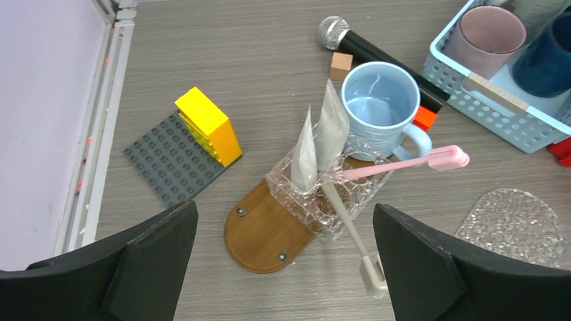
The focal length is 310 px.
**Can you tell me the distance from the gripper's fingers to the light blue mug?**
0.322 m

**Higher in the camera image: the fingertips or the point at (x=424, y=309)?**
The fingertips

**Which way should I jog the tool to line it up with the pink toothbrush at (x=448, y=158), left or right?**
Right

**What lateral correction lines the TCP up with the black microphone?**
Right 0.086 m

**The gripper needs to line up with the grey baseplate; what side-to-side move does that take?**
Left 0.157 m

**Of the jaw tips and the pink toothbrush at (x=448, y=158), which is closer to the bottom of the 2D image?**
The jaw tips

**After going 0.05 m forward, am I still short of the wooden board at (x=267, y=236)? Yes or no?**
Yes

